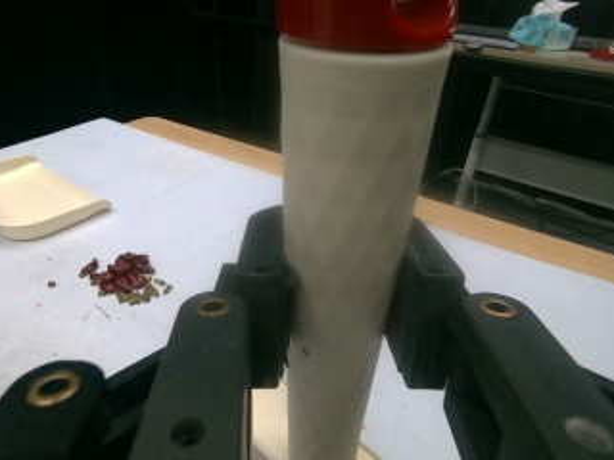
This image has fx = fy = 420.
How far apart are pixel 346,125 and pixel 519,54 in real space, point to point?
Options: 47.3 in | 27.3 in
47.3 in
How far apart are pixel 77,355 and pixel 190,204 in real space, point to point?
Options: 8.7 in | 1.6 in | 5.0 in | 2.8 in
8.7 in
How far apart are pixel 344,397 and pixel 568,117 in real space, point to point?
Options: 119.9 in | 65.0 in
65.0 in
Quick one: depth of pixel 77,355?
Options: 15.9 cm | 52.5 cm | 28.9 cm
28.9 cm
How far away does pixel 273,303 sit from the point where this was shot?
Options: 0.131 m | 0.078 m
0.078 m
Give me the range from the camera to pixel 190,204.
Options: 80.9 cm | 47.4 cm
47.4 cm
